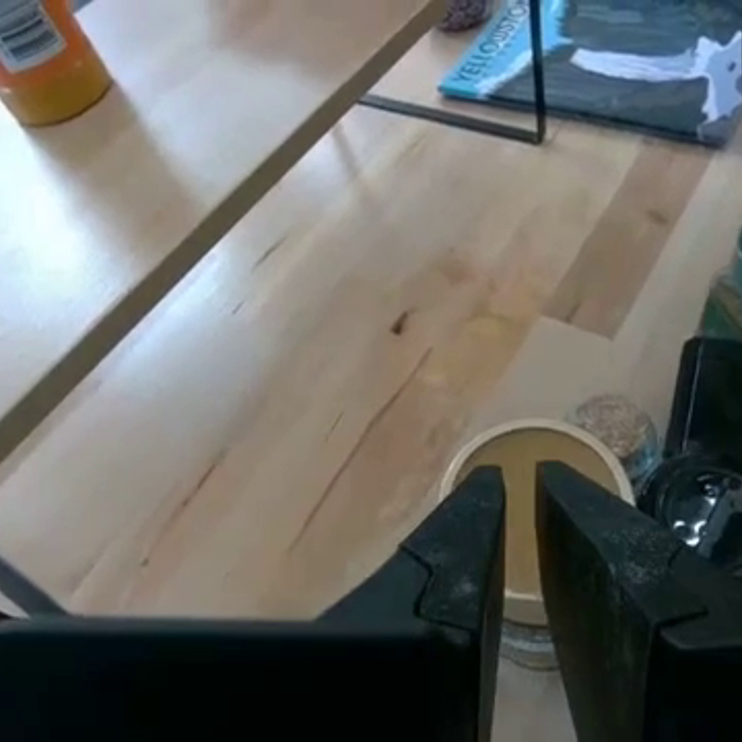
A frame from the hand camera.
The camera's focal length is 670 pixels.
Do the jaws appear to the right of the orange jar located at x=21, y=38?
yes
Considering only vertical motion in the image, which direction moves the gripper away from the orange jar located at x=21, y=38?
down
